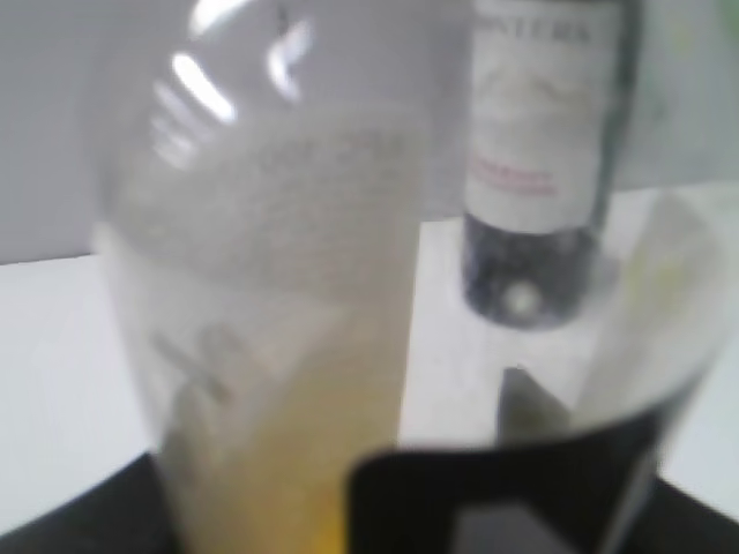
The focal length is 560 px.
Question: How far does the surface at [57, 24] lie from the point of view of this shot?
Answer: ~10.8 inches.

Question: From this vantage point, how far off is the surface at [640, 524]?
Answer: ~2.7 inches.

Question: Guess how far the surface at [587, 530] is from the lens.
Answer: ~3.0 inches.

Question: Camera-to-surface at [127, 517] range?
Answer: ~2.6 inches.

